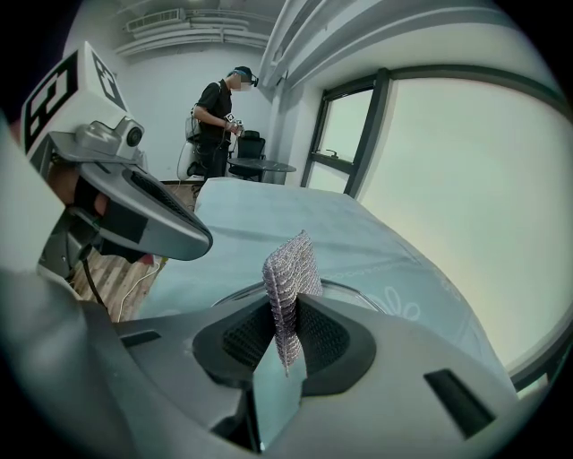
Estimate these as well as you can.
what is distance of the spot at (175, 270) to the camera
Report lengths in inches. Number only.

6.8

How far is the spot at (318, 123) away from the spot at (175, 270) (inches)? Number only.

80.8

depth from camera for the spot at (330, 168)
Report lengths in inches. Number only.

56.7

How far away does the spot at (192, 266) sit from the point where this was shot (inches)? Number only.

7.5

Camera-to-spot at (216, 211) range (inches)? Number only.

13.4

What distance separates the spot at (192, 266) from the spot at (241, 324) (inches)? Number only.

7.1

